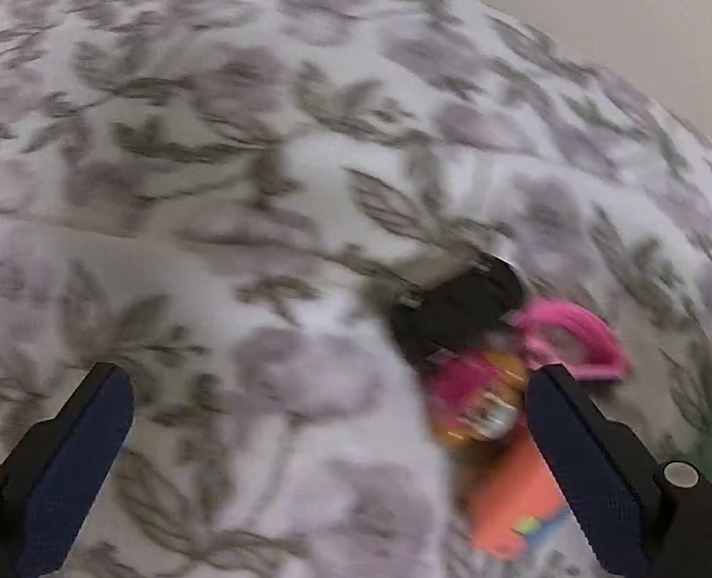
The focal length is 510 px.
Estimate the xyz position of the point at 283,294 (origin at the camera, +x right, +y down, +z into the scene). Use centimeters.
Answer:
(-3.4, 0.3, 23.7)

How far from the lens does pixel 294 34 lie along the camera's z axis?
1.021ft

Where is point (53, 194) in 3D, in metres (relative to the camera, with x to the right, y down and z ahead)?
(-0.166, -0.048, 0.240)

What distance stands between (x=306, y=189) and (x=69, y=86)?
173 mm

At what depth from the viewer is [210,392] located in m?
0.220

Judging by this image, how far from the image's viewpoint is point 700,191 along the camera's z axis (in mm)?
321

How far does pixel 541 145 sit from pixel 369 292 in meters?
0.159

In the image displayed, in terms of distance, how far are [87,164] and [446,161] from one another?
0.679 ft

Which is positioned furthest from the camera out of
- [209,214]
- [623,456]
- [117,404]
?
[209,214]

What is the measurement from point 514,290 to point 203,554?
18.7 cm

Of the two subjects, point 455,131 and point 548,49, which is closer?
point 455,131

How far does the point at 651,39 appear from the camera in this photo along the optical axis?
0.322 meters

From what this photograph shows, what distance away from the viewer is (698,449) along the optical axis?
24.4 cm

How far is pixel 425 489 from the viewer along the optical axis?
21.9cm

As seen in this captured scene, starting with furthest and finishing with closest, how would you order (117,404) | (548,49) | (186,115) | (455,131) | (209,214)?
(548,49), (455,131), (186,115), (209,214), (117,404)

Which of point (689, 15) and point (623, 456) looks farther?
point (689, 15)

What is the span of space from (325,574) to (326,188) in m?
0.193

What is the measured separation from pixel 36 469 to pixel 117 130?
0.242 metres

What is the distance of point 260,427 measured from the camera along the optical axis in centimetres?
21.8

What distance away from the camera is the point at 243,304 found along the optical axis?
0.235 meters

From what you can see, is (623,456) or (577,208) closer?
(623,456)

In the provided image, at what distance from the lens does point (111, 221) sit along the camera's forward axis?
0.241 m

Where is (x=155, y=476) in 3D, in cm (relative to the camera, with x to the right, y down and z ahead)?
(-8.6, 8.5, 20.1)
